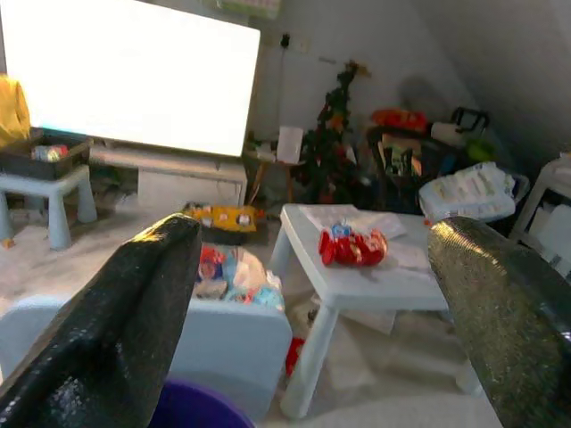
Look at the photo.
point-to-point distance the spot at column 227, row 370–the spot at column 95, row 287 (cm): 51.4
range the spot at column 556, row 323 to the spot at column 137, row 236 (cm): 8.1
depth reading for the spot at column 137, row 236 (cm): 8.0
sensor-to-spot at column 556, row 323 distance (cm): 6.1
